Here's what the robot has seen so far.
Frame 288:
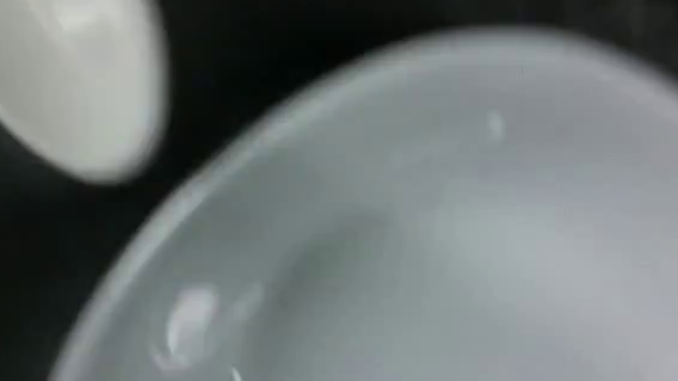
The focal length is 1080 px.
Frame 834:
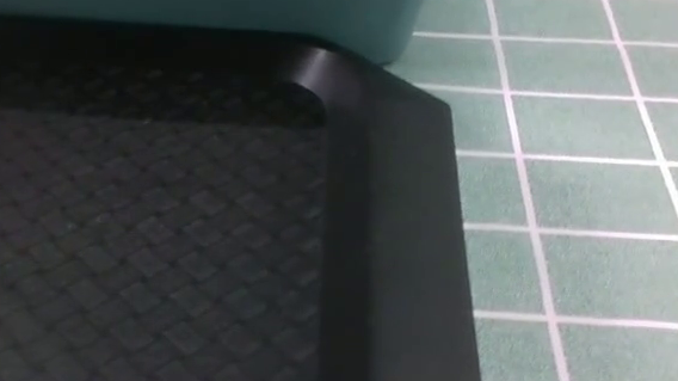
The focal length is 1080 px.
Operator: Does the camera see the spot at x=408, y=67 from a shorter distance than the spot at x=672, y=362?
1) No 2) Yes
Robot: 1
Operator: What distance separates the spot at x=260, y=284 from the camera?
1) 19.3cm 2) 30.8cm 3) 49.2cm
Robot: 2
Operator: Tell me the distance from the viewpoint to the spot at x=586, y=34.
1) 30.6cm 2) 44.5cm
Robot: 2
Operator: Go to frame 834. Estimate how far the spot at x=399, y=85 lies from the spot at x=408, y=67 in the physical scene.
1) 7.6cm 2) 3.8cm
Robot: 1
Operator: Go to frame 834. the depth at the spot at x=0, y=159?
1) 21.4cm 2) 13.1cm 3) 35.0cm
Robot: 3
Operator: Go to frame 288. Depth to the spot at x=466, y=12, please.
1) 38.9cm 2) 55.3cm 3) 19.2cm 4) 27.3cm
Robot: 3
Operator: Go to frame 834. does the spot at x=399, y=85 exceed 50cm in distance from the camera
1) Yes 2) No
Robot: 2
